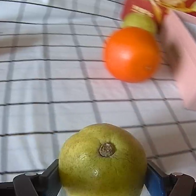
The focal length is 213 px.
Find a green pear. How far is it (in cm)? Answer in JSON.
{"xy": [101, 167], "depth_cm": 10.7}
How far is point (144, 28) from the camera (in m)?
0.300
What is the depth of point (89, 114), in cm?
22.0
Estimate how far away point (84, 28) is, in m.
0.350
